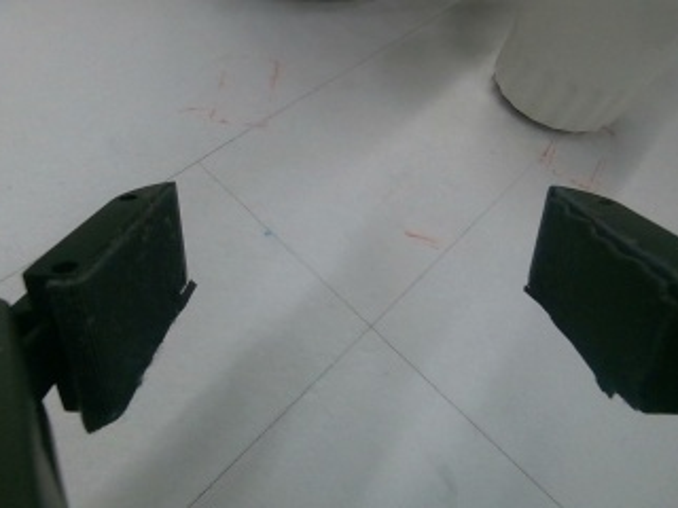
1. Tell me how far into the scene the spot at (232, 64) sits, measured from the camera. Give it in centimetres.
Approx. 20.8 centimetres.
2. What's the 3D distance the spot at (435, 327) to the spot at (198, 430), in centimetres?
Approx. 8.2 centimetres.
3. From the camera, how far is the spot at (81, 284), in centimetres?
Approx. 6.6 centimetres.
